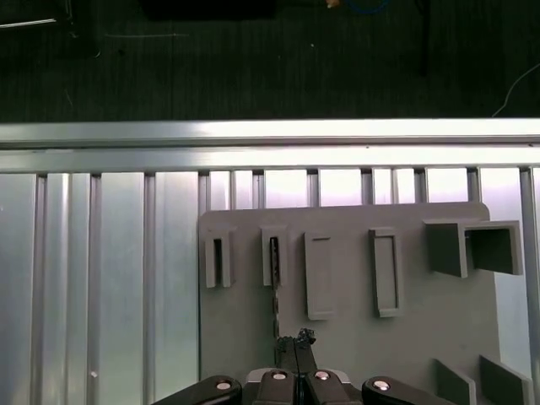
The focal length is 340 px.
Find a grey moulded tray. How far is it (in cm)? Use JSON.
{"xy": [391, 283], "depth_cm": 22.4}
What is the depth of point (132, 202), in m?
0.242
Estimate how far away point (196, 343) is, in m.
0.235
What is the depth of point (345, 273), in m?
0.233
